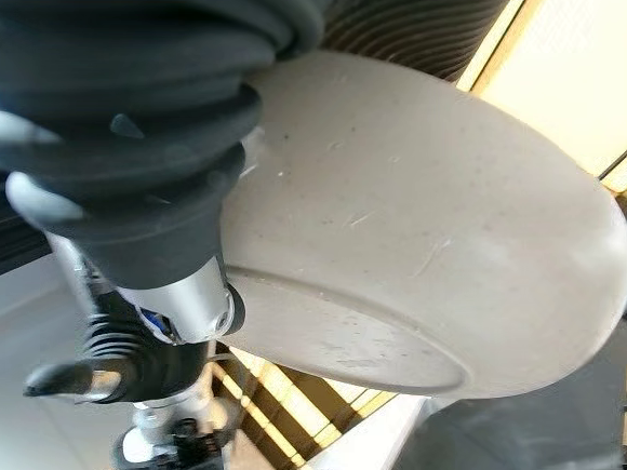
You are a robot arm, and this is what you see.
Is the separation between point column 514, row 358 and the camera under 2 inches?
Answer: no
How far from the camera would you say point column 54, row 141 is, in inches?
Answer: That's 2.7 inches.
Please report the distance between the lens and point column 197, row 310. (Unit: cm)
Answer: 12.1 centimetres or so.
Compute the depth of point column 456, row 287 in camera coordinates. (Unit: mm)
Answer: Close to 123 millimetres.
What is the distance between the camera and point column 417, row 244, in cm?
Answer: About 11.9 centimetres from the camera.
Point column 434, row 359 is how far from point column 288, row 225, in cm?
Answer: Best guess: 10.1 centimetres.
